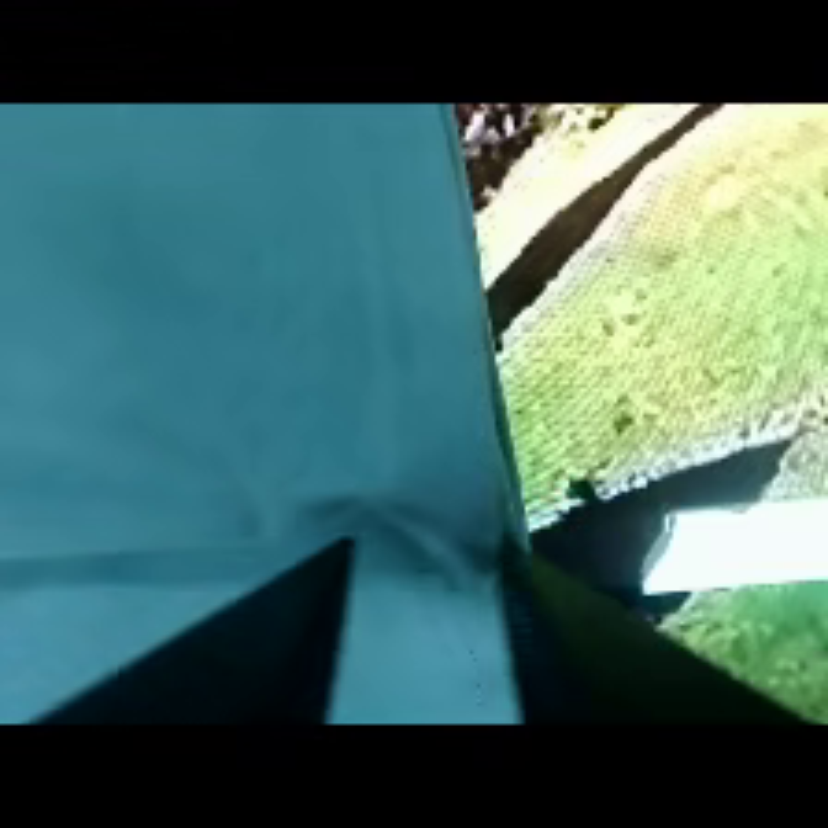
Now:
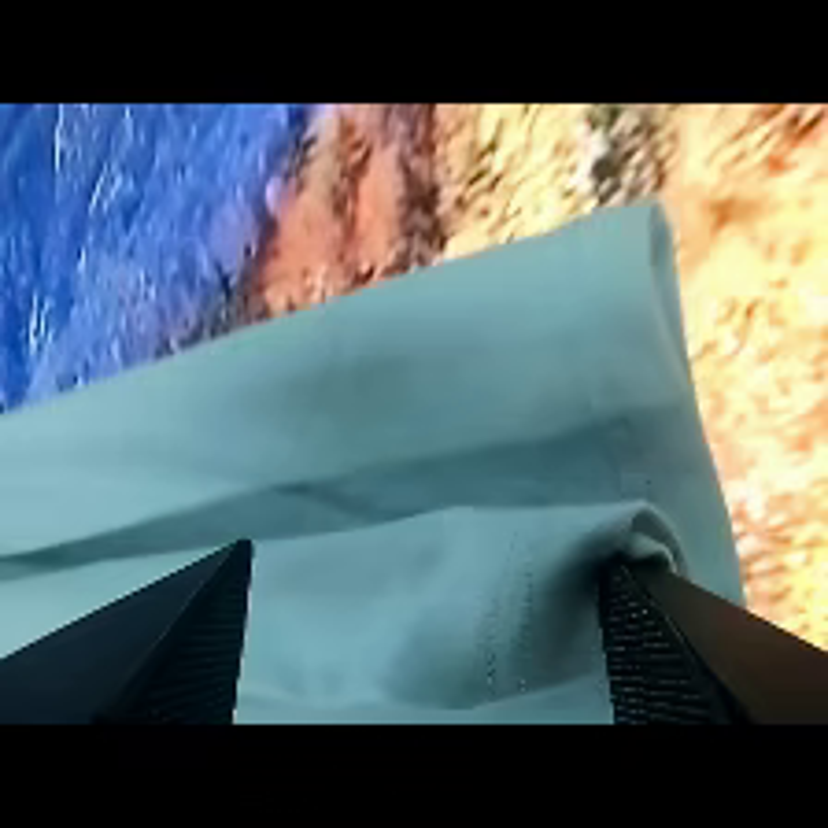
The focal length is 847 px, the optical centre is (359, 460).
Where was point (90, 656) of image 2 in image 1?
on the gripper
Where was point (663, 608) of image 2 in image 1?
on the gripper
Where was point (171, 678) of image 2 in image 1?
on the gripper
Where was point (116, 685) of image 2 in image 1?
on the gripper
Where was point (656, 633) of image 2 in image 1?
on the gripper
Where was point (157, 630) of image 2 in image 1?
on the gripper
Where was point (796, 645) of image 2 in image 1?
on the gripper
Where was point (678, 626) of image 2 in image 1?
on the gripper
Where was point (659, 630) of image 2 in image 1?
on the gripper
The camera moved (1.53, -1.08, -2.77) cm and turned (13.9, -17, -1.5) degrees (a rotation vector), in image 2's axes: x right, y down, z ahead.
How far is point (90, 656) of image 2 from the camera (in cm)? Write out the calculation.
In image 1: it moves with the camera, so can't triangulate
Depth ≈ 11.2 cm
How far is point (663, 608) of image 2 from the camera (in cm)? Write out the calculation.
In image 1: it moves with the camera, so can't triangulate
Depth ≈ 13.2 cm
